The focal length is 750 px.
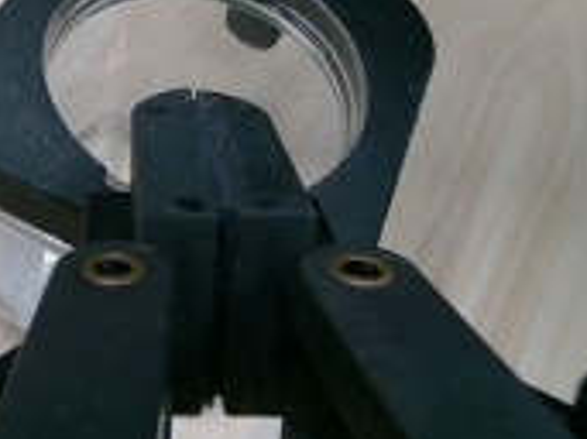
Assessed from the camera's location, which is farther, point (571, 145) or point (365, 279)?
point (571, 145)

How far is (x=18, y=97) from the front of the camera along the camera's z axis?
10.5cm

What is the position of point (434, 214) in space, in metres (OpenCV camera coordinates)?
(0.040, -0.002, 0.232)

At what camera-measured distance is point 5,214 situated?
0.107 m

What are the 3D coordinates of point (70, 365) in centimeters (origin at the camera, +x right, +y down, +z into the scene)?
(-1.8, 1.2, 6.0)

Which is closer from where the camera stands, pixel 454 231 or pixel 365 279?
pixel 365 279

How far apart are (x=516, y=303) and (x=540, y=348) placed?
1.3 cm

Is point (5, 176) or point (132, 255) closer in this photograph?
point (132, 255)

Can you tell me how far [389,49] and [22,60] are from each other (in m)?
0.065

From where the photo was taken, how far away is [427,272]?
0.730ft

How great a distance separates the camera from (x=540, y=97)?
0.875ft

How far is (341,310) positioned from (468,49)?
0.215 m

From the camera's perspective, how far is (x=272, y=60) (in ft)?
0.488

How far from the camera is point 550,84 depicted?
0.271 meters

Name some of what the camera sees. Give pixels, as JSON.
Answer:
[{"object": "square black collar", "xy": [197, 73]}]

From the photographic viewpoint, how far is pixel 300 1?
14.4 centimetres

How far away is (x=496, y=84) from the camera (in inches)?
10.38
